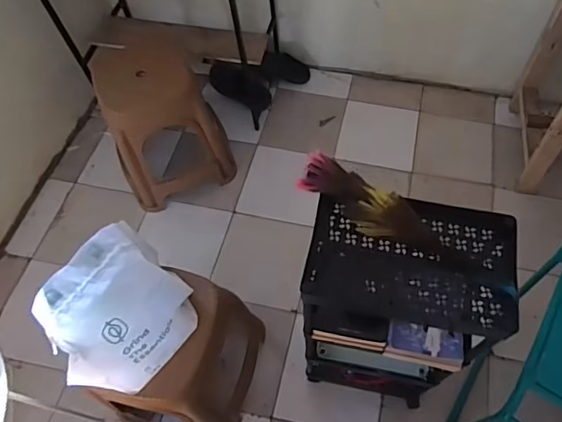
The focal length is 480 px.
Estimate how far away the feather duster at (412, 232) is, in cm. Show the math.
Endpoints: (304, 173), (516, 290)
True span ≈ 39.1 cm
Apparent span = √((516 − 304)² + (290 − 173)²) = 242 px
Depth = focal length × true span ÷ apparent span = 480 × 39.1 ÷ 242 = 77.6 cm
